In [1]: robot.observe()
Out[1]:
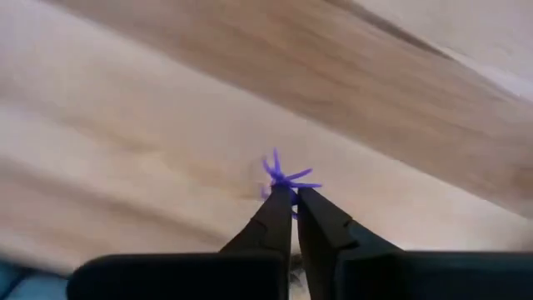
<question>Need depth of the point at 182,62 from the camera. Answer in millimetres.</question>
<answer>Roughly 99 millimeters from the viewpoint.</answer>
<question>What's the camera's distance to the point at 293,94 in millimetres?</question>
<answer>About 103 millimeters.</answer>
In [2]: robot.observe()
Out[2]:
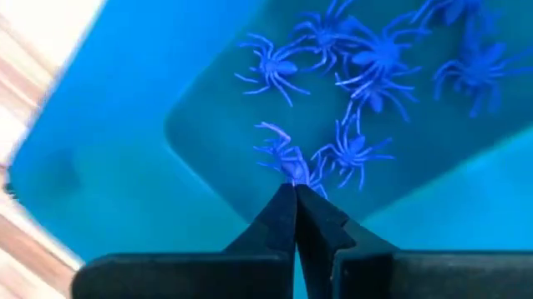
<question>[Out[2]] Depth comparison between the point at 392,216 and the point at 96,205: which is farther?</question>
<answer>The point at 392,216, by depth.</answer>
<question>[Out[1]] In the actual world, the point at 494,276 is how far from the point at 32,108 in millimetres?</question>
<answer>~158 millimeters</answer>
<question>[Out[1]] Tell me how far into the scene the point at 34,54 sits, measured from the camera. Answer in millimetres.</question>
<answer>Roughly 101 millimeters from the viewpoint.</answer>
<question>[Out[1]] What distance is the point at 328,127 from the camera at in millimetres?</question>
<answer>About 111 millimeters.</answer>
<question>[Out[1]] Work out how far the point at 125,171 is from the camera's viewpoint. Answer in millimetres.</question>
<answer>I'd say 133 millimeters.</answer>
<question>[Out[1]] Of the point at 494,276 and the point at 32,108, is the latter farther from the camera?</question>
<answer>yep</answer>
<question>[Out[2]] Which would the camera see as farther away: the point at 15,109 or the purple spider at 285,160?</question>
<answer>The point at 15,109 sits farther back.</answer>
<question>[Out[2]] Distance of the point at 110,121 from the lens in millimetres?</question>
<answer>The depth is 114 millimeters.</answer>
